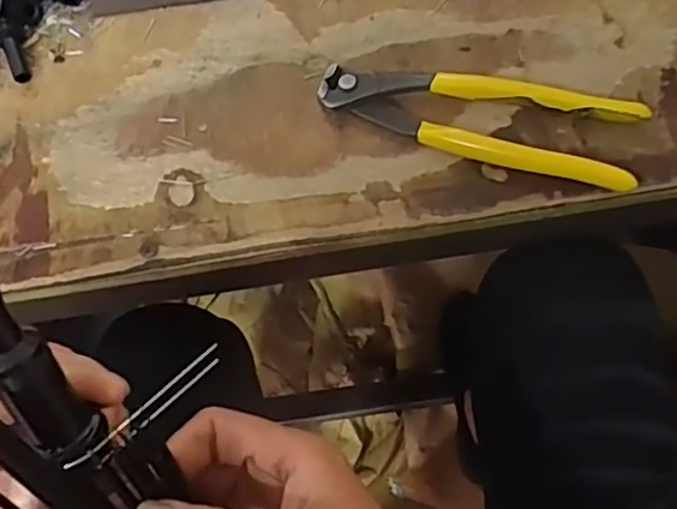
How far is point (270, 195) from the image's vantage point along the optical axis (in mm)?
358

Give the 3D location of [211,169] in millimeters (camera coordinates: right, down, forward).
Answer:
(-69, -46, 367)

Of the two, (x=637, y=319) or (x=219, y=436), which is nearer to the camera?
(x=219, y=436)

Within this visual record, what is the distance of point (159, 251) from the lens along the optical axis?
0.35 meters

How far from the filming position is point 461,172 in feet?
1.15

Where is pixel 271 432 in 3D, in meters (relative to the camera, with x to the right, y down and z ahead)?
(-0.026, 0.069, 0.263)

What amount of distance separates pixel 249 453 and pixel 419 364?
650 mm

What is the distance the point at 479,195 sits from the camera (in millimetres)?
344

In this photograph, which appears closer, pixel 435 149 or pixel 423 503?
pixel 435 149

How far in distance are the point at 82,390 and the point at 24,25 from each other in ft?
0.94

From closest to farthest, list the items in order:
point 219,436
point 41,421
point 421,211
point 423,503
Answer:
point 41,421 < point 219,436 < point 421,211 < point 423,503

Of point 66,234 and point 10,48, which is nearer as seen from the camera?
point 66,234

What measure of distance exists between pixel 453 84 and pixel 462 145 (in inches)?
1.43

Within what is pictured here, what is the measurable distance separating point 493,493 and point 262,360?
66.3cm

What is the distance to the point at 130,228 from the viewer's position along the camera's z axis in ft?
1.17

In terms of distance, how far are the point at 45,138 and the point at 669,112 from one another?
338 mm

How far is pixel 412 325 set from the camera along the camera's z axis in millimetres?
914

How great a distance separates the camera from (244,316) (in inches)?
41.85

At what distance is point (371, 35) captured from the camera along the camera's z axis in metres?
0.39

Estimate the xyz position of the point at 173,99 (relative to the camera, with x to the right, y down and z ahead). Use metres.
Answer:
(-0.095, -0.089, 0.388)

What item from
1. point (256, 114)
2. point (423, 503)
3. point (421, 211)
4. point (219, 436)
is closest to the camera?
point (219, 436)

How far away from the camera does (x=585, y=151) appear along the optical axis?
1.135ft

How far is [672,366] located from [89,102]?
30.46 inches
